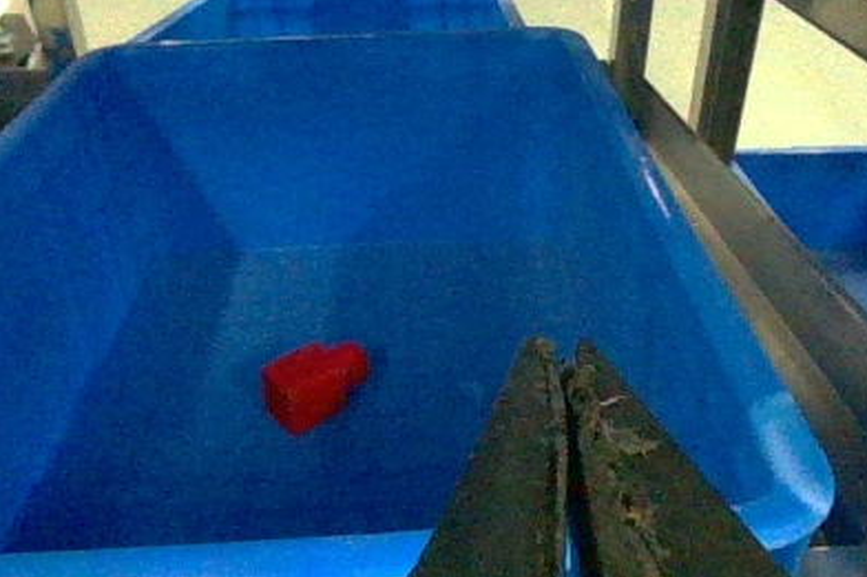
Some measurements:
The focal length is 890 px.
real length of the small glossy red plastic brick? 0.063 meters
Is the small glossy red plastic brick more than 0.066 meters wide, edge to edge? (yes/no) no
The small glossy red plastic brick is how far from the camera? 0.490 meters
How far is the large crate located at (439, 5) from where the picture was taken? 1.021 meters
